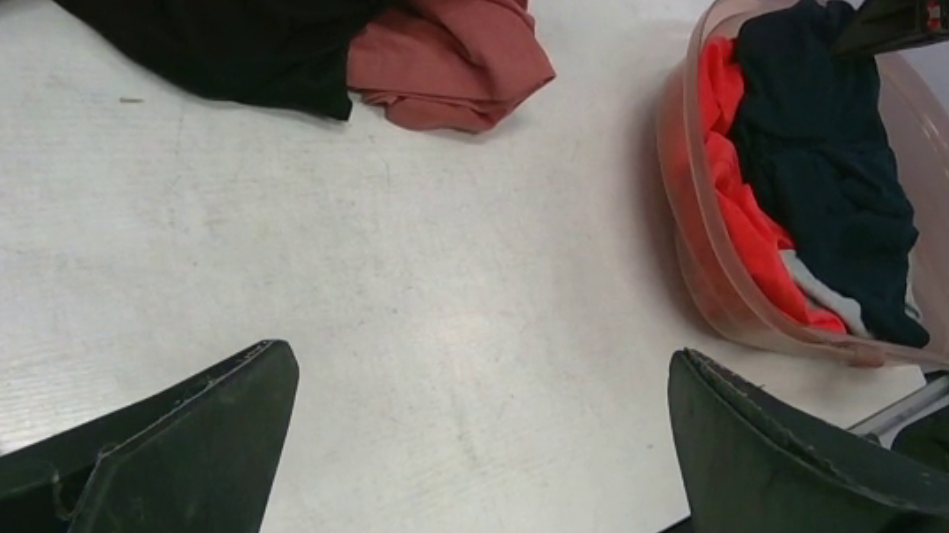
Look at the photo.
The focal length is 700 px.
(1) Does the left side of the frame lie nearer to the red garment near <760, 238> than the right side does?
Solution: No.
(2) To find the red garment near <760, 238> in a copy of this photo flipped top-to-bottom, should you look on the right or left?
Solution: Right.
